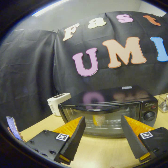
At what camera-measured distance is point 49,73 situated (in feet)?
3.02

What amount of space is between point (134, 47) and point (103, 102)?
646mm

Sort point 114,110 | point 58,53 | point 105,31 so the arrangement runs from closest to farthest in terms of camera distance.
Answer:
point 114,110, point 105,31, point 58,53

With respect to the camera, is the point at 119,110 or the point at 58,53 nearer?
the point at 119,110

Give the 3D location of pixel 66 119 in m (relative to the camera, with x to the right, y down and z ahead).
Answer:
(-0.079, 0.161, 0.278)

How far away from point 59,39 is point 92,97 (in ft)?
3.84

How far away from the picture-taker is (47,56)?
90.5 centimetres

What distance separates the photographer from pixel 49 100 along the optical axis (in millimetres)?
568

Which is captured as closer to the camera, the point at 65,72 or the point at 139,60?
the point at 139,60

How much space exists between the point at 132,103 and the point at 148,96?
0.06 meters

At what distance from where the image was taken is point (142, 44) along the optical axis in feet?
1.49

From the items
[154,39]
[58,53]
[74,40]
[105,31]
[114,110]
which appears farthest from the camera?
[58,53]

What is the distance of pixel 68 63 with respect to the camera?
897 millimetres

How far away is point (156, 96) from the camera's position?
456 mm

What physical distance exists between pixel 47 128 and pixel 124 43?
1007mm

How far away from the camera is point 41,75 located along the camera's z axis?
2.738 feet

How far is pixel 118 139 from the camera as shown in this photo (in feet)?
0.69

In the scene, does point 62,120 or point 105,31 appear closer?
point 62,120

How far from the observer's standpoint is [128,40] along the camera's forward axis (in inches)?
19.96

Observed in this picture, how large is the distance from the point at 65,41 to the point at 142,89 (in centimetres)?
110.4

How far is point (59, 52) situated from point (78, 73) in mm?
471

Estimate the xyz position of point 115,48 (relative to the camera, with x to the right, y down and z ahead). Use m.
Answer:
(0.267, -0.384, 0.585)

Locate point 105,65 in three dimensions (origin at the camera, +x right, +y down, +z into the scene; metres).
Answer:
(0.195, -0.198, 0.671)
